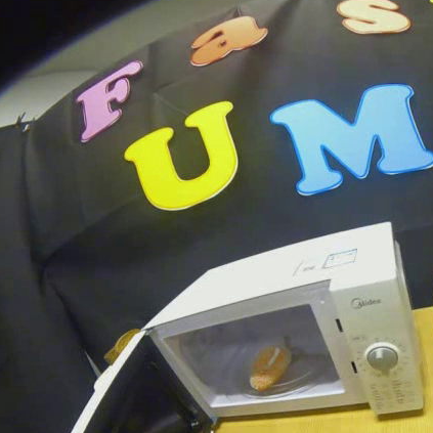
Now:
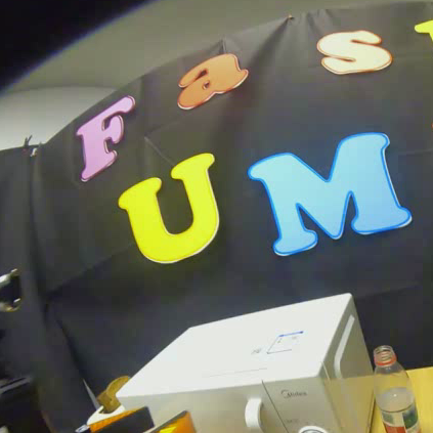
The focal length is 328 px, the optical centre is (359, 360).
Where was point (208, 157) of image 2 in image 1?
[226, 104]
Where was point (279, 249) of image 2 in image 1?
[303, 189]
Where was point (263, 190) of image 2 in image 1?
[286, 133]
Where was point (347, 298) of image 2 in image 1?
[388, 225]
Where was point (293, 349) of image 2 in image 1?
[354, 261]
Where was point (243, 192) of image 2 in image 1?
[263, 137]
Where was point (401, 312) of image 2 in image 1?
[430, 249]
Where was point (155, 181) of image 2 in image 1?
[166, 131]
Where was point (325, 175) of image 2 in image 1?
[350, 120]
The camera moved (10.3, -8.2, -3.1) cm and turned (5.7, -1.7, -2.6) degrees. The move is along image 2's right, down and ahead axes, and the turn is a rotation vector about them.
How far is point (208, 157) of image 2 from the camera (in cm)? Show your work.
Match in image 1: (226, 104)
Lens distortion: too large to triangulate
Depth ≈ 59.8 cm
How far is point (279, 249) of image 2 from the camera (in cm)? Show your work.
Match in image 1: (303, 189)
Lens distortion: too large to triangulate
Depth ≈ 75.3 cm
